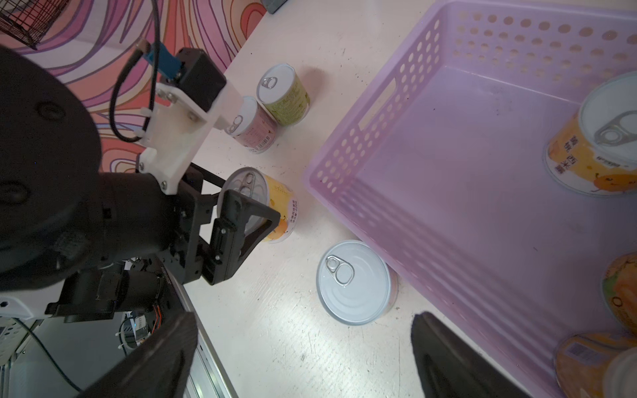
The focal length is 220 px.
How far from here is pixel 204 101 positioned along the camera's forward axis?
164mm

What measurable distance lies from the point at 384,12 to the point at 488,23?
0.213 metres

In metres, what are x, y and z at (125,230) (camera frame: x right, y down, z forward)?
(-0.117, 0.020, 0.143)

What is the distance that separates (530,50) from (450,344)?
12.39 inches

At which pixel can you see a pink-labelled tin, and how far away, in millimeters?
(353,282), 221 millimeters

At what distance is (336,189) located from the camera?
307 mm

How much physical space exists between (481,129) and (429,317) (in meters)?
0.271

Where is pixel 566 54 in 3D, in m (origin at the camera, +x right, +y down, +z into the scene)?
(0.253, -0.130, 0.217)

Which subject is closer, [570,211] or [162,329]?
[162,329]

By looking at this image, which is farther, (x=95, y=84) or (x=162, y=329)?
(x=95, y=84)

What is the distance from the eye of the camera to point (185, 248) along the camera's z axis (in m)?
0.162

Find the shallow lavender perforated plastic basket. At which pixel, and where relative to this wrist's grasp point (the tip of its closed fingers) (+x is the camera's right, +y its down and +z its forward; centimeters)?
(347, 138), offset (4.8, -11.8, 17.3)

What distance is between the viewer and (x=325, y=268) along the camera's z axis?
238mm

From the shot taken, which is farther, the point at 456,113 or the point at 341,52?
the point at 341,52

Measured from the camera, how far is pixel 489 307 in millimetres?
216

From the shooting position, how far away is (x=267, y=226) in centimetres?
21.6

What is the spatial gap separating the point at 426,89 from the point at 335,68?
0.563ft

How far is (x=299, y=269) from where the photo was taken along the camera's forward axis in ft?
1.036

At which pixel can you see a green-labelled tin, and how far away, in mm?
(286,93), 358 mm

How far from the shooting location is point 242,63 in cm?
56.0
